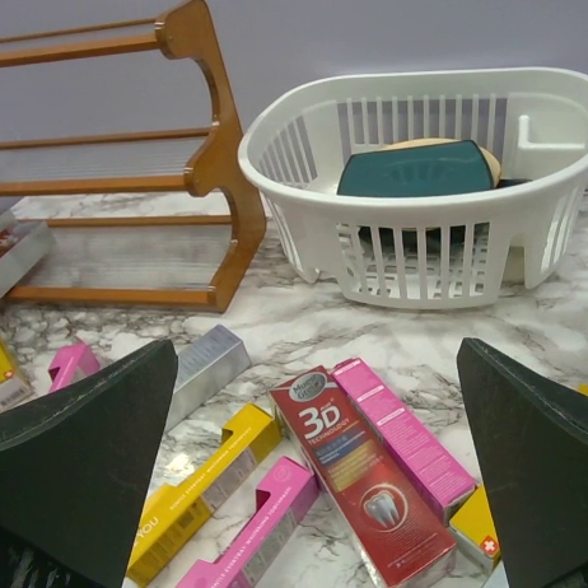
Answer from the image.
Going to the yellow toothpaste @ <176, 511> and then back again, does the gripper move leftward first, in the camera's view?
(a) yes
(b) no
=> (a) yes
If the long pink carton @ <442, 483> were shoved to the right across the picture, would it head toward the middle or the edge?
(a) the edge
(b) the middle
=> (a) the edge
With col = int(2 * x / width), which index would the long pink carton @ <442, 483> get, column 0 or column 1?
(a) column 0
(b) column 1
=> (b) column 1
If the image were flipped top to bottom before planning, on which side, right or left, would the yellow toothpaste appear?
(a) right
(b) left
=> (b) left
